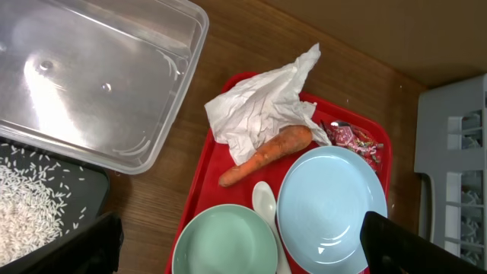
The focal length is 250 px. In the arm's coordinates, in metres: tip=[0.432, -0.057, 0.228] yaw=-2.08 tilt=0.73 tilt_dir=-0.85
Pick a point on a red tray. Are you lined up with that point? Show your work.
Red tray: at (208, 195)
Spot straight below the gripper: (191, 202)
Error right in the image: about 0.024 m
Error up in the image: about 0.009 m
Image right, in the arm's axes = (cos(yaw), sin(yaw)) = (cos(-2.08), sin(-2.08)) = (-0.487, -0.873)
Image up, in the arm's axes = (-sin(yaw), cos(yaw)) = (0.873, -0.487)
Move = error right * image right + error up * image up = 0.024 * (-0.487, -0.873) + 0.009 * (0.873, -0.487) = (-0.004, -0.025) m
Target = tip + move = (0.432, -0.057) + (-0.004, -0.025) = (0.428, -0.082) m
Length of the move = sqrt((-0.004)^2 + (-0.025)^2) = 0.025 m
Lined up (within 0.02 m)? 0.025 >= 0.02, so no
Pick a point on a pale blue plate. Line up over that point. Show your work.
Pale blue plate: at (332, 190)
Spot straight below the gripper: (191, 202)
Error right in the image: about 0.211 m
Error up in the image: about 0.017 m
Image right, in the arm's axes = (cos(yaw), sin(yaw)) = (cos(-2.08), sin(-2.08)) = (-0.487, -0.873)
Image up, in the arm's axes = (-sin(yaw), cos(yaw)) = (0.873, -0.487)
Move = error right * image right + error up * image up = 0.211 * (-0.487, -0.873) + 0.017 * (0.873, -0.487) = (-0.088, -0.192) m
Target = tip + move = (0.432, -0.057) + (-0.088, -0.192) = (0.344, -0.249) m
Length of the move = sqrt((-0.088)^2 + (-0.192)^2) = 0.211 m
Already lined up (within 0.02 m)? 0.211 >= 0.02, so no
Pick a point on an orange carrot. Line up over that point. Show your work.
Orange carrot: at (291, 140)
Spot straight below the gripper: (191, 202)
Error right in the image: about 0.127 m
Error up in the image: about 0.082 m
Image right, in the arm's axes = (cos(yaw), sin(yaw)) = (cos(-2.08), sin(-2.08)) = (-0.487, -0.873)
Image up, in the arm's axes = (-sin(yaw), cos(yaw)) = (0.873, -0.487)
Move = error right * image right + error up * image up = 0.127 * (-0.487, -0.873) + 0.082 * (0.873, -0.487) = (0.010, -0.151) m
Target = tip + move = (0.432, -0.057) + (0.010, -0.151) = (0.442, -0.208) m
Length of the move = sqrt(0.010^2 + (-0.151)^2) = 0.151 m
Already lined up (within 0.02 m)? 0.151 >= 0.02, so no
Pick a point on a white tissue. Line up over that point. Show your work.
White tissue: at (261, 106)
Spot straight below the gripper: (191, 202)
Error right in the image: about 0.087 m
Error up in the image: about 0.128 m
Image right, in the arm's axes = (cos(yaw), sin(yaw)) = (cos(-2.08), sin(-2.08)) = (-0.487, -0.873)
Image up, in the arm's axes = (-sin(yaw), cos(yaw)) = (0.873, -0.487)
Move = error right * image right + error up * image up = 0.087 * (-0.487, -0.873) + 0.128 * (0.873, -0.487) = (0.069, -0.138) m
Target = tip + move = (0.432, -0.057) + (0.069, -0.138) = (0.501, -0.195) m
Length of the move = sqrt(0.069^2 + (-0.138)^2) = 0.154 m
Already lined up (within 0.02 m)? 0.154 >= 0.02, so no
